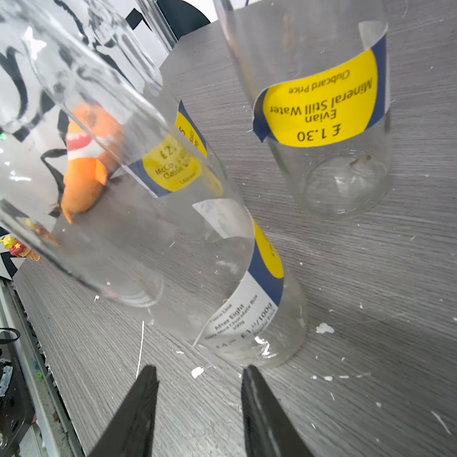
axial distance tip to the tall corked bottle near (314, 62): 63 millimeters
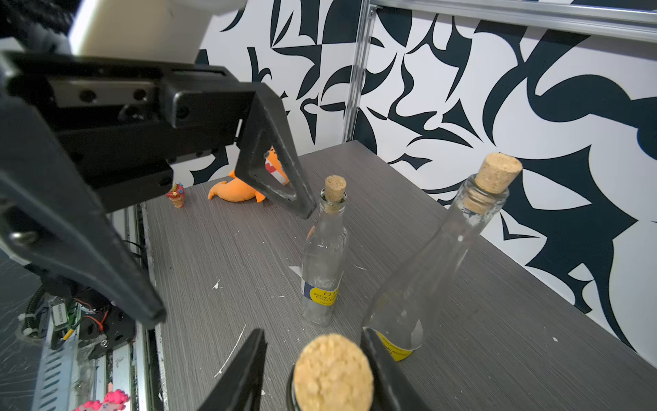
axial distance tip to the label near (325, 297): 172 millimeters
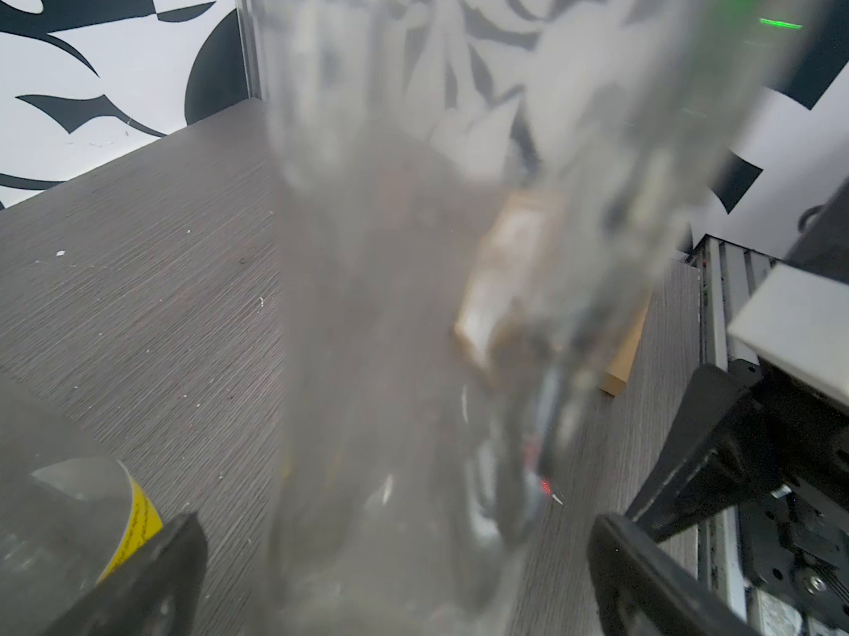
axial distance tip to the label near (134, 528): 43 millimeters
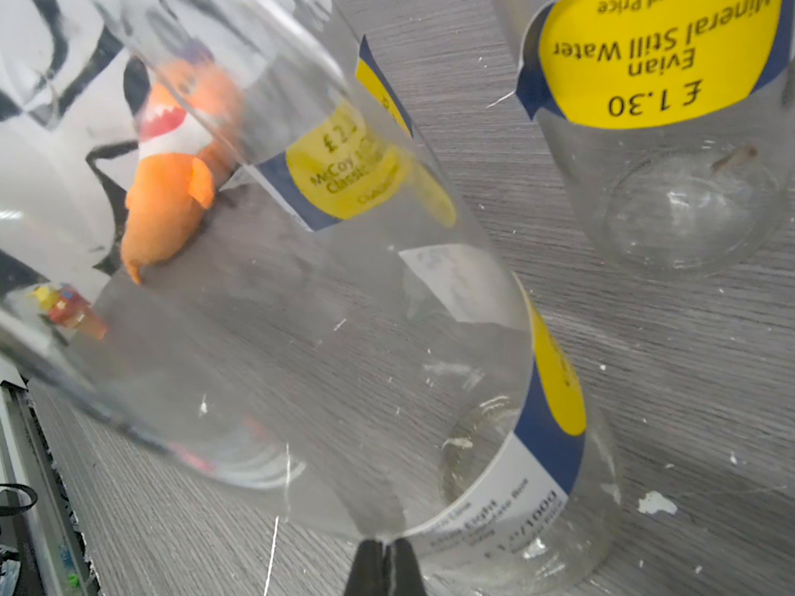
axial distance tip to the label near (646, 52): 56 millimeters
